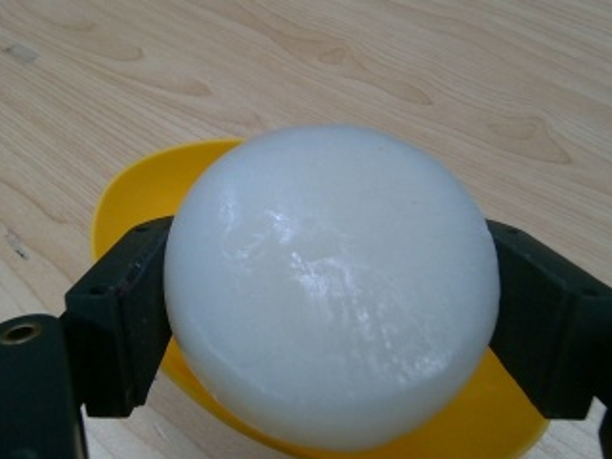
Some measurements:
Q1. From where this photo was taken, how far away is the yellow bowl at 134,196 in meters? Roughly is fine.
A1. 0.11 m or so.

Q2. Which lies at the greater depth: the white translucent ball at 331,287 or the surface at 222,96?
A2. The surface at 222,96 is further away.

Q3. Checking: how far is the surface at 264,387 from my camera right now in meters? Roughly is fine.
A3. Approximately 0.07 m.

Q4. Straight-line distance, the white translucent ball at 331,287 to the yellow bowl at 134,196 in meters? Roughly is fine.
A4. The distance is about 0.07 m.

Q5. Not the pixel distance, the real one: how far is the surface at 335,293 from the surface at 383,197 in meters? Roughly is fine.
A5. That's roughly 0.02 m.

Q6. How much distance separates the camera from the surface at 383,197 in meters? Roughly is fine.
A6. The camera is 0.08 m from the surface at 383,197.

